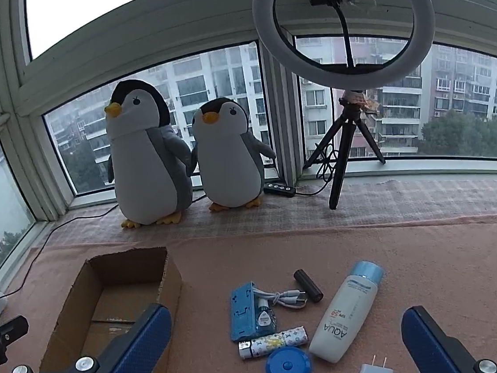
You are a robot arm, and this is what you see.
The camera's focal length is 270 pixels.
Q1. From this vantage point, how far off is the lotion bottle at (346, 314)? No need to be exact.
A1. 30 centimetres

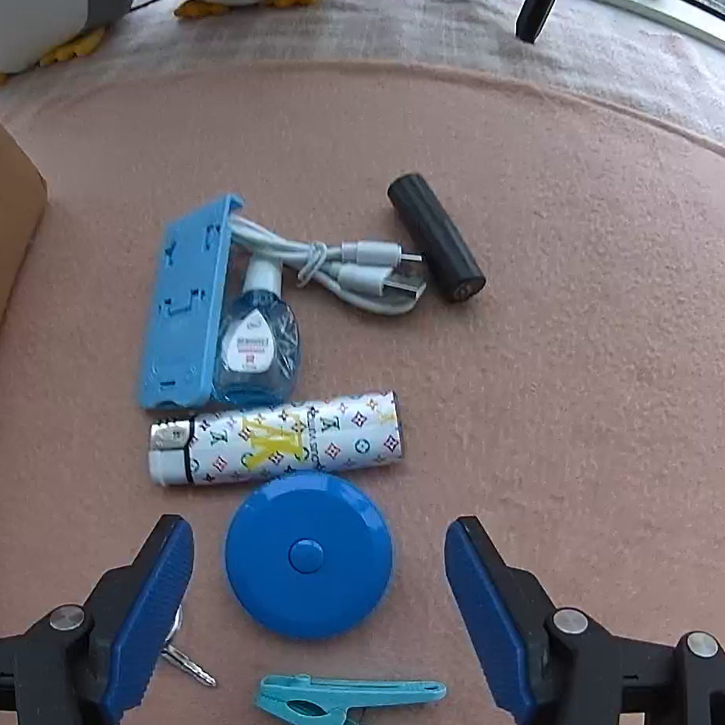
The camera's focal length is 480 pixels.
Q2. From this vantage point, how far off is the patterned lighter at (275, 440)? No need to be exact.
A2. 15 centimetres

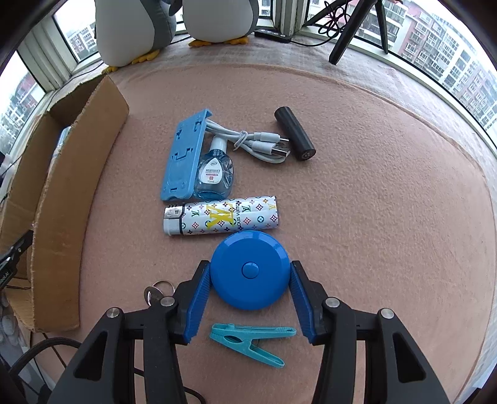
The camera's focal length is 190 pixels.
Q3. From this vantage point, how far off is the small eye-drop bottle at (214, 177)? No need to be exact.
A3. 13 centimetres

